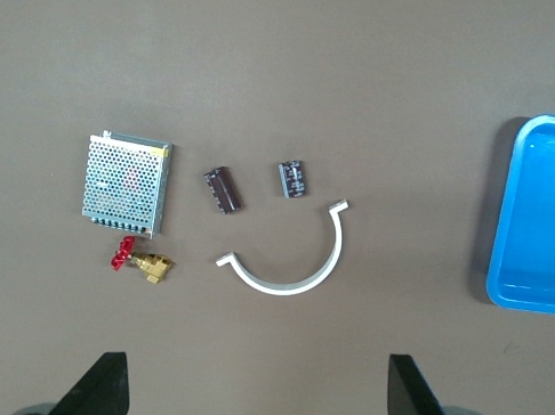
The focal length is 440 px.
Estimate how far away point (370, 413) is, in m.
0.671
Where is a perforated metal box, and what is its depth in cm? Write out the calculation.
Location: (128, 167)
Endpoints: (118, 228), (132, 137)
Apparent size = √((132 - 118)² + (228 - 137)²) = 92 px
Actual size ≈ 12.5 cm
Depth = focal length · actual size / apparent size = 440 · 12.5 / 92 = 59.8 cm
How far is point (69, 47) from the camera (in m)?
0.592
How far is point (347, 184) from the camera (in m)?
0.613
